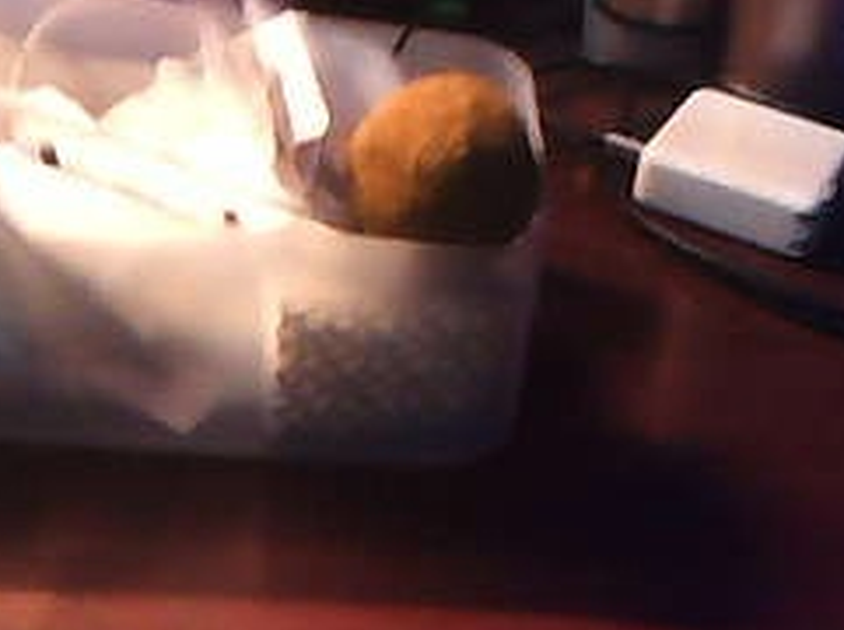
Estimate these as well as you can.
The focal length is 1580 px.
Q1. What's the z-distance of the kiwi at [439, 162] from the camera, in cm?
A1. Approx. 46.2 cm.

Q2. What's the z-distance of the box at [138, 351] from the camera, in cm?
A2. Approx. 47.2 cm.

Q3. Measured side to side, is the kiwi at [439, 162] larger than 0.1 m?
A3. No.

